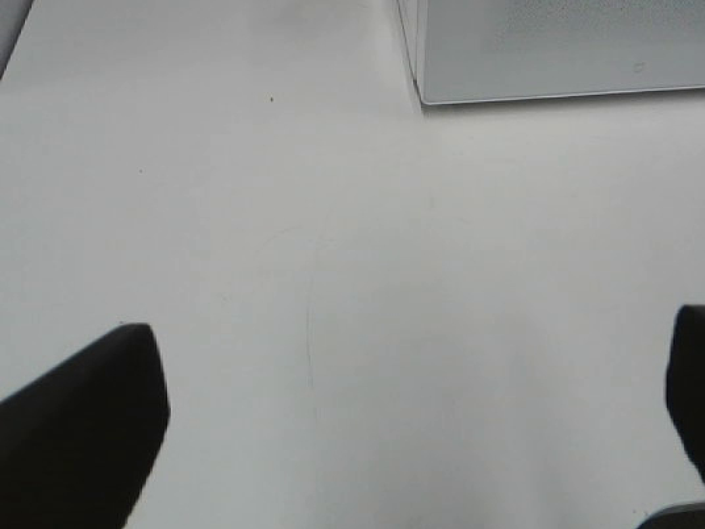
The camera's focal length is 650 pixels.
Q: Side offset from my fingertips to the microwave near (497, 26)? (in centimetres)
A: 6.4 centimetres to the right
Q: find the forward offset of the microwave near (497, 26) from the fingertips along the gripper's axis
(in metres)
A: roughly 0.404 metres
